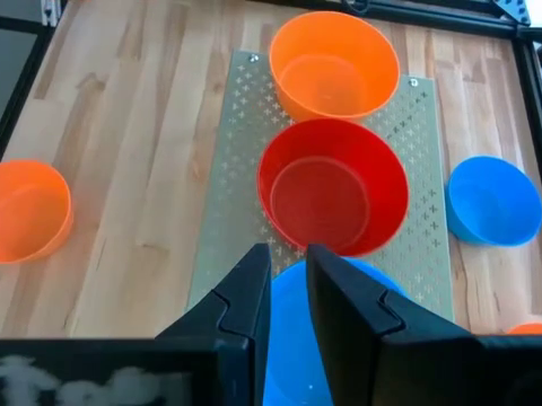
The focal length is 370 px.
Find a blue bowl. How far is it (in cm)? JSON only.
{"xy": [495, 212], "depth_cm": 48.6}
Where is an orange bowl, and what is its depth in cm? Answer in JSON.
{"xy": [12, 203], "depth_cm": 43.3}
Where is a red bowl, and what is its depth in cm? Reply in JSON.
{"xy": [332, 175], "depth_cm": 32.7}
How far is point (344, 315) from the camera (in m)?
0.073
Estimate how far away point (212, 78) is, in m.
0.532
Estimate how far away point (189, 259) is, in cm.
43.2
